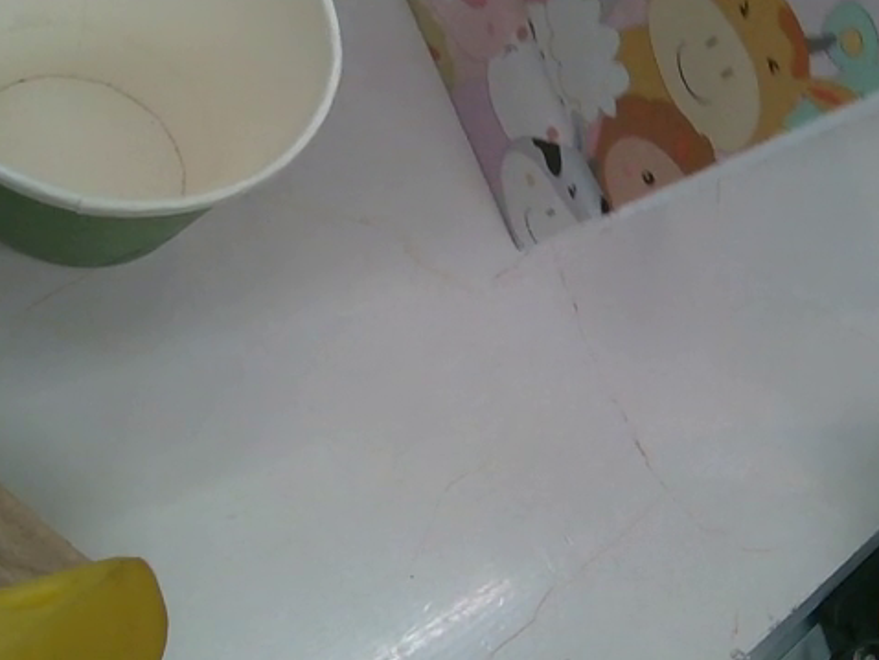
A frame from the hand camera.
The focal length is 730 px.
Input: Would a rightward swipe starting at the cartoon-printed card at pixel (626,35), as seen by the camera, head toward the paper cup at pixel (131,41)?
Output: no
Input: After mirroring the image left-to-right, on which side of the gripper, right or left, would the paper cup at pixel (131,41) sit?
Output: right
